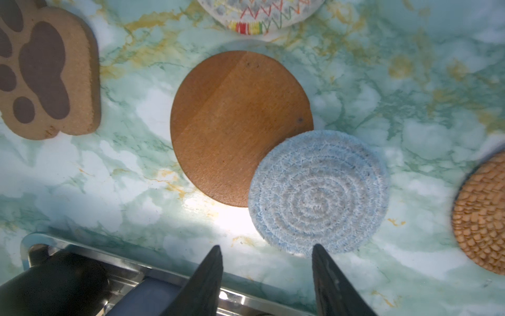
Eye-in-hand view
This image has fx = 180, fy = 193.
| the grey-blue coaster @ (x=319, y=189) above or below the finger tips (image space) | above |
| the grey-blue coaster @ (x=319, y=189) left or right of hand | right |
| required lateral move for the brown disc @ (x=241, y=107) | left |
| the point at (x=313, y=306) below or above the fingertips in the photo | below |
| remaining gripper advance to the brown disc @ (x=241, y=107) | 6.5 cm |
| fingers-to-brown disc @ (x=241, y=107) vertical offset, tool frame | 6.0 cm up |
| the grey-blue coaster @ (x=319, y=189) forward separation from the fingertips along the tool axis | 4.5 cm |
